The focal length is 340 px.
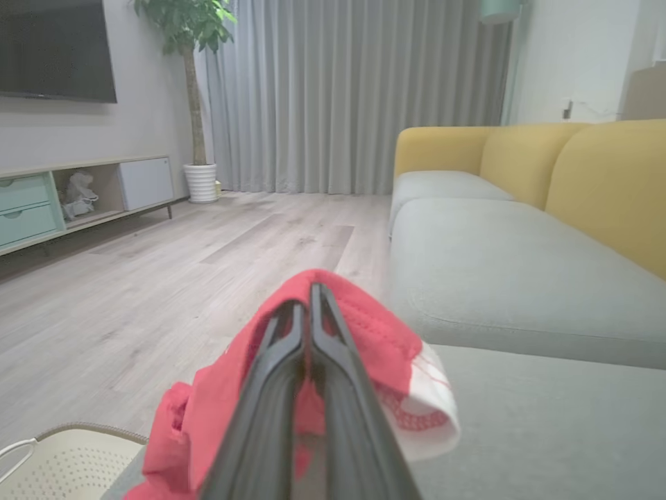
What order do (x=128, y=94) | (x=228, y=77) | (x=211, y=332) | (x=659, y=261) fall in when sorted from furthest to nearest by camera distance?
(x=228, y=77) > (x=128, y=94) > (x=211, y=332) > (x=659, y=261)

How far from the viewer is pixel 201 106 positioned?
127.87 inches

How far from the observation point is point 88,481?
544 millimetres

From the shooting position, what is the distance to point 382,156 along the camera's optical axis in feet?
12.215

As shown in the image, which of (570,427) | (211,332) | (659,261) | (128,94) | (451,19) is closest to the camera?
(570,427)

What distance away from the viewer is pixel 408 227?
3.809 feet

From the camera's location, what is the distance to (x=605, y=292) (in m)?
0.636

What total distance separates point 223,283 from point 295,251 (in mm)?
548

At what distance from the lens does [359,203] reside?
3339 mm

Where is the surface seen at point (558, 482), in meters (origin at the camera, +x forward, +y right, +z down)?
(0.257, 0.173, 0.179)

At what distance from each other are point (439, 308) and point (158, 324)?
99.9 centimetres

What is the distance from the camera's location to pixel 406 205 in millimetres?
1543

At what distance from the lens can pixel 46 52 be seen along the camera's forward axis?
6.061ft

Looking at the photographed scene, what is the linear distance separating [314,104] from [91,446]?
12.023ft

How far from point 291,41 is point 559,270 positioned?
366.3 centimetres

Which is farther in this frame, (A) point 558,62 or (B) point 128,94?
(B) point 128,94

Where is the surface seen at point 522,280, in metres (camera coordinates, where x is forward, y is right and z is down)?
(0.678, 0.364, 0.059)

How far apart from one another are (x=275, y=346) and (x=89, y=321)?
56.34 inches

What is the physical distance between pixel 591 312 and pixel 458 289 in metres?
0.211

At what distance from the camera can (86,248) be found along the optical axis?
1.967 meters

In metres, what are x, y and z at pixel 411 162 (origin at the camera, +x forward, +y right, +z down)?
(2.843, 0.634, -0.711)

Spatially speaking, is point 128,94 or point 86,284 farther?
point 128,94

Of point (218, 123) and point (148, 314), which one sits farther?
point (218, 123)
